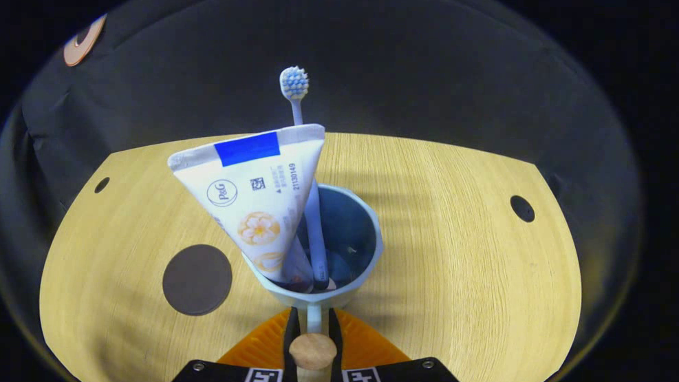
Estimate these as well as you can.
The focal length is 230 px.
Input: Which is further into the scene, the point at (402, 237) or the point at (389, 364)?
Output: The point at (402, 237) is further away.
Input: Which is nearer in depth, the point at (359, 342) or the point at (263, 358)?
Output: That's the point at (263, 358).
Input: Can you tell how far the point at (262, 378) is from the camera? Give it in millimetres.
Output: 47 mm, roughly.
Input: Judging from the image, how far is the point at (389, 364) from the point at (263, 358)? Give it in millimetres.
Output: Around 52 mm, point to point.
